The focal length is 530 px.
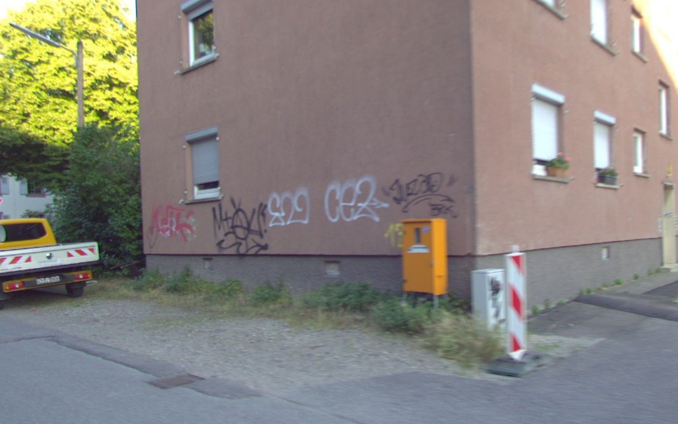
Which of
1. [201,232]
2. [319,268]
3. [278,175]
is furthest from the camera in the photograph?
[201,232]

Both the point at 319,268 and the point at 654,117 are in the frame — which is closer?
the point at 319,268

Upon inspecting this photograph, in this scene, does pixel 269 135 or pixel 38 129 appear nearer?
pixel 269 135

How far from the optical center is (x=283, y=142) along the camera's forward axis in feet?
31.5

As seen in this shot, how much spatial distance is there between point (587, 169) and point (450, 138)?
4031 millimetres

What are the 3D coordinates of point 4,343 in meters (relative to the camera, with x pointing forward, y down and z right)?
(8.22, 1.92, -4.99)

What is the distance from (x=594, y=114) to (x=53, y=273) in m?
12.5

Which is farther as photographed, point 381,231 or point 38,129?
point 38,129

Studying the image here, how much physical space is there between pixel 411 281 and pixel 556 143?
155 inches

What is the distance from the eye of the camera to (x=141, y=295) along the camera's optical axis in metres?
12.0

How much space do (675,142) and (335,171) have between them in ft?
37.8

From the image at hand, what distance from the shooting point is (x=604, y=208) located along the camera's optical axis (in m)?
10.3

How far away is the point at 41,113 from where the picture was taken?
3323cm

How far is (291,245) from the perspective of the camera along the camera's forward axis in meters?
9.42

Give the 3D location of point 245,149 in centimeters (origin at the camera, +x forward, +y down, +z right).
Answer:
(1038, -116, -178)

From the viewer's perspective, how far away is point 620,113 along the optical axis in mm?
11251

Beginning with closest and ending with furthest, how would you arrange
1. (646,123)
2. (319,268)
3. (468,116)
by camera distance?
1. (468,116)
2. (319,268)
3. (646,123)

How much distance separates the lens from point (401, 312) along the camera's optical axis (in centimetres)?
698

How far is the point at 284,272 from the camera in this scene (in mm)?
9622

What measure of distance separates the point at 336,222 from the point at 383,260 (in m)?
1.10

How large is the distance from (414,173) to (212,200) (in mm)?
5109

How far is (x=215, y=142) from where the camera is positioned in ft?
36.9

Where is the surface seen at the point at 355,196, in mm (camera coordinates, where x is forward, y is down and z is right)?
(8359, -223, 255)
